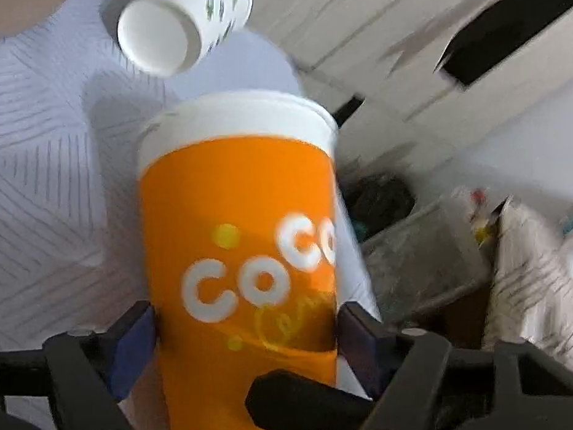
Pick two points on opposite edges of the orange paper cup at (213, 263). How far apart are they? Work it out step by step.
Physical size: about 6.3 cm
Opposite edges: (146, 263), (333, 263)
Size in pixels = 333 - 146 = 187 px
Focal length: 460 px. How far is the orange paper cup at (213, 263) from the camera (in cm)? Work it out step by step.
Depth = focal length * physical size / size in pixels = 460 * 6.3 / 187 = 15.5 cm
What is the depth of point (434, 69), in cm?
86.0
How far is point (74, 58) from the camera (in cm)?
22.2
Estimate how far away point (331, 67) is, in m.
0.795
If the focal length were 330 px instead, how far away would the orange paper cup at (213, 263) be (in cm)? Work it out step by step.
Depth = focal length * physical size / size in pixels = 330 * 6.3 / 187 = 11.1 cm
